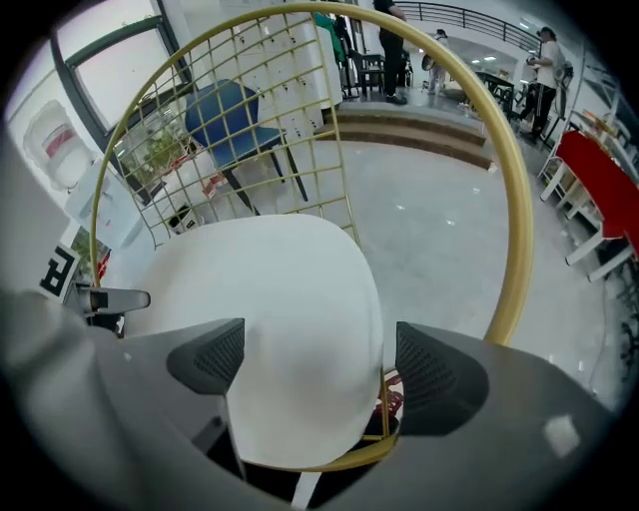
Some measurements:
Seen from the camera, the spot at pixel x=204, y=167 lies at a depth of 838 mm.
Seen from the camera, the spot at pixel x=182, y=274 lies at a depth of 177 mm.
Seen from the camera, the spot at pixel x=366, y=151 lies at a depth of 1149 mm.
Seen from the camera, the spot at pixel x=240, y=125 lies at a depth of 686 mm.
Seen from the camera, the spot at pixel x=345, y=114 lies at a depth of 1371 mm.
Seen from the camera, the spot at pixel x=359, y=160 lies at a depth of 1083 mm.
